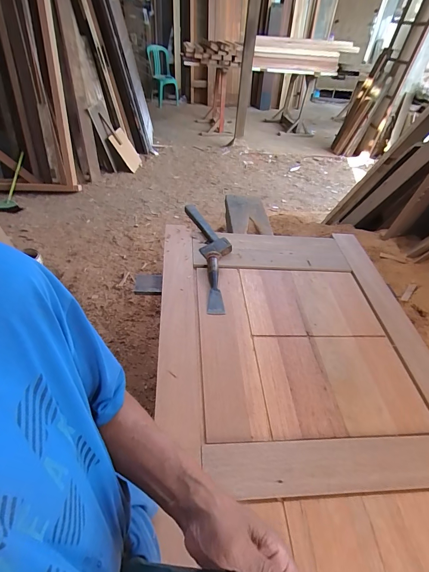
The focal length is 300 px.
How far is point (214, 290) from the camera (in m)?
1.005
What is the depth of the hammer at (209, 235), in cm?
119.5
